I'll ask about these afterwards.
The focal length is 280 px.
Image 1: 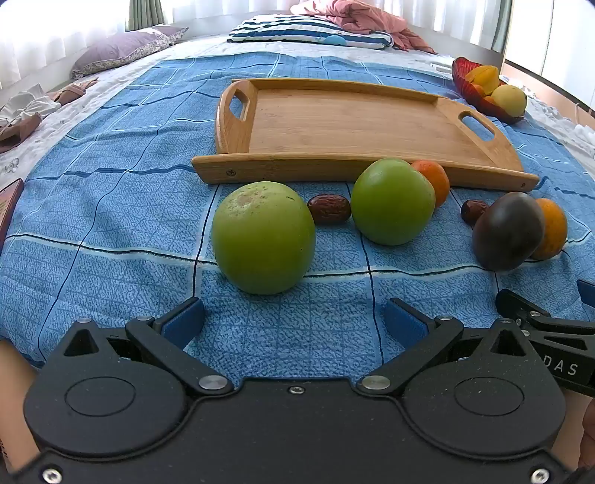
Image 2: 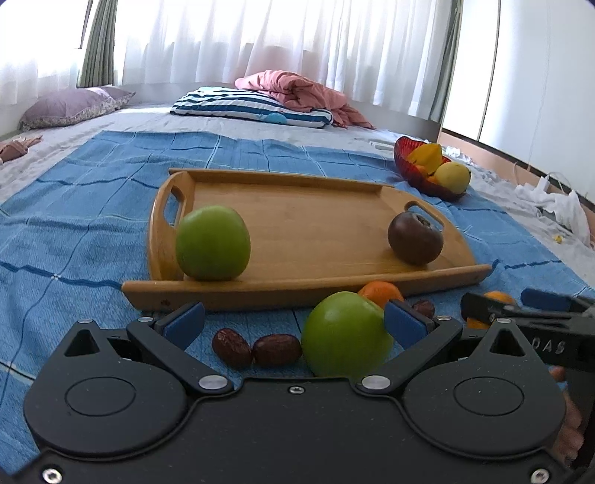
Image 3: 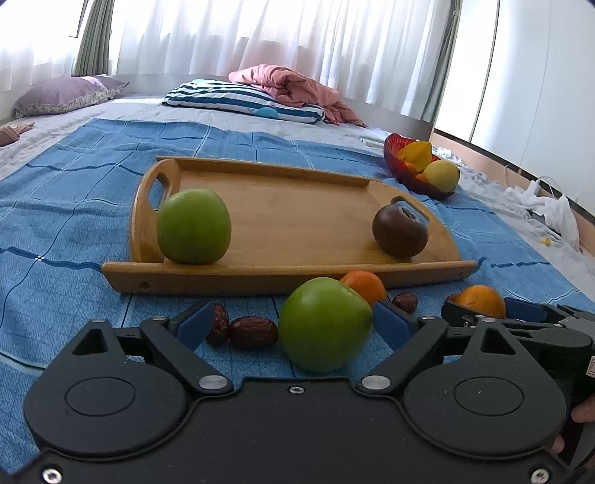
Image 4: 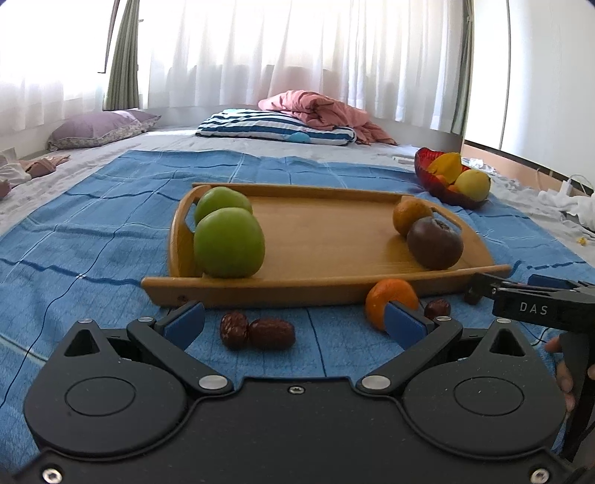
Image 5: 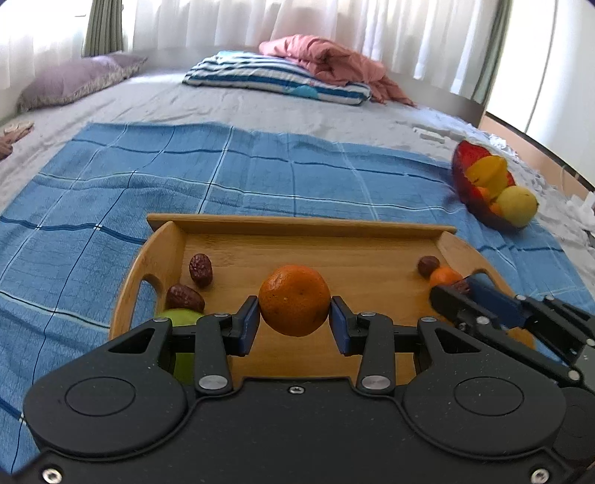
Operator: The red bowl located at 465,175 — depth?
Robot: 42.3 cm.
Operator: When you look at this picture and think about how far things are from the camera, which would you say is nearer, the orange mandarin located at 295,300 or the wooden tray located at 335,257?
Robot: The orange mandarin.
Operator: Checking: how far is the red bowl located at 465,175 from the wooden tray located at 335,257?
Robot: 32.8 cm.
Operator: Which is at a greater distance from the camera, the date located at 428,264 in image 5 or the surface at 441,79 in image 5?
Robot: The surface at 441,79 in image 5.
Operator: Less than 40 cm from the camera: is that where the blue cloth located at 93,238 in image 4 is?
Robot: Yes.
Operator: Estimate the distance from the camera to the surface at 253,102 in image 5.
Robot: 74.4 cm.
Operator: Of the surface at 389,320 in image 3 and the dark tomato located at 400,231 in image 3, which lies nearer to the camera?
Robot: The surface at 389,320 in image 3.
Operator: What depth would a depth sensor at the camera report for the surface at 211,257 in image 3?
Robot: 19.1 cm.
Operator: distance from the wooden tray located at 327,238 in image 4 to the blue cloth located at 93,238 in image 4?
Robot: 28.2 cm.
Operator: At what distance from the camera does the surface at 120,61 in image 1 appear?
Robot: 82.3 cm.
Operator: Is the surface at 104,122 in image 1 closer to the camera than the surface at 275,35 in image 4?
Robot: Yes.
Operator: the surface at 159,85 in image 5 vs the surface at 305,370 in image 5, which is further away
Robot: The surface at 159,85 in image 5.
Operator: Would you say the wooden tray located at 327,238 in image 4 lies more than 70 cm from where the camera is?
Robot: No.
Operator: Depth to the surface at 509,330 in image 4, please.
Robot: 7.1 cm.
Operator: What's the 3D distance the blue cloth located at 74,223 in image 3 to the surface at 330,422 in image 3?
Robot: 29.0 cm.
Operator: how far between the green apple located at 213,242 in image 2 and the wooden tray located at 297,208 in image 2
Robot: 19.2 cm.
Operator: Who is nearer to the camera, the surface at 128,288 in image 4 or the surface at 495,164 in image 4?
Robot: The surface at 128,288 in image 4.
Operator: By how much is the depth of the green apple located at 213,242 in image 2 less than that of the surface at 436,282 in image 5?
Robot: 6.3 cm.
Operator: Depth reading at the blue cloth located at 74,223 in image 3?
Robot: 21.5 cm.
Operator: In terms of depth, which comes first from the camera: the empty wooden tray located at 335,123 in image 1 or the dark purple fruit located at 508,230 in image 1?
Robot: The dark purple fruit.
